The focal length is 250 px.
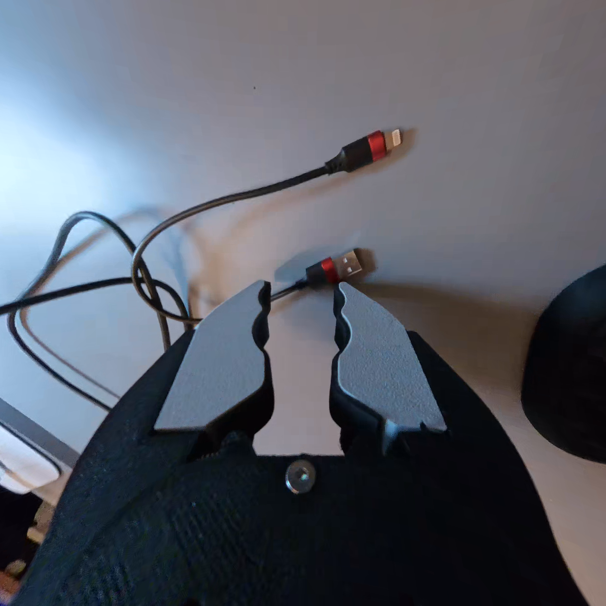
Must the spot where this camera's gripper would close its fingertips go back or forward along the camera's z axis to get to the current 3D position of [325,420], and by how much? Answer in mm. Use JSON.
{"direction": "forward", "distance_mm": 53}

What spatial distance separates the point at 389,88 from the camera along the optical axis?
0.104 m

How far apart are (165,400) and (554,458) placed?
0.795 ft

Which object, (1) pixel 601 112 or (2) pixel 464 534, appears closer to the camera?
(2) pixel 464 534

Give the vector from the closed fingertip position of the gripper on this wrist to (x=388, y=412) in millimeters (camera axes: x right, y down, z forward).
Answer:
(22, 38, -78)

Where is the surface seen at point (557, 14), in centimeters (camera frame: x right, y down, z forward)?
(8.7, -9.9, 8.7)

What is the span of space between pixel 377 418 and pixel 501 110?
12.6cm

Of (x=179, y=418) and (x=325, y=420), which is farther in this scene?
(x=325, y=420)

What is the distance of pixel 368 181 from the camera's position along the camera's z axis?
0.120m

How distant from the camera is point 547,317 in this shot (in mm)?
128

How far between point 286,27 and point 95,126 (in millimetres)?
108

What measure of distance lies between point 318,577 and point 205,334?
72mm

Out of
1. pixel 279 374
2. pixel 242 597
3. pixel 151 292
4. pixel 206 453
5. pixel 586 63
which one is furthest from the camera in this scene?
pixel 279 374

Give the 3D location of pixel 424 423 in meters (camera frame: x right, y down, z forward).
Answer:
(0.031, 0.030, 0.064)

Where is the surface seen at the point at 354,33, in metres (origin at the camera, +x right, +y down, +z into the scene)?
(0.020, -0.105, 0.099)

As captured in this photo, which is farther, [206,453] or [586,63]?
[586,63]

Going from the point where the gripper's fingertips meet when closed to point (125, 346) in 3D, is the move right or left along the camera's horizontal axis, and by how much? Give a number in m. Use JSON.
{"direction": "left", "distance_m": 0.142}

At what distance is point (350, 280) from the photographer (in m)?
0.144

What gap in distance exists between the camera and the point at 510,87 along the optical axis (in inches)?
3.83

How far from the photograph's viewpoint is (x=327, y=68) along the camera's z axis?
0.344 feet

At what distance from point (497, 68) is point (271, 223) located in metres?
0.110

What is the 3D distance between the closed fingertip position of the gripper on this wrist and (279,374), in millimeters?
76

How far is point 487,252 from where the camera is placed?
0.407ft

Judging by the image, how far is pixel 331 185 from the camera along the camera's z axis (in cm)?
12.4

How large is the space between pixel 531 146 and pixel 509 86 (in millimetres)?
25

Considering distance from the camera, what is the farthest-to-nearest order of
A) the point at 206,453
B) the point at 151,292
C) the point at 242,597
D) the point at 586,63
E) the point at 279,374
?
the point at 279,374
the point at 151,292
the point at 586,63
the point at 206,453
the point at 242,597

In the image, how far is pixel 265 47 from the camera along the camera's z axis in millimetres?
106
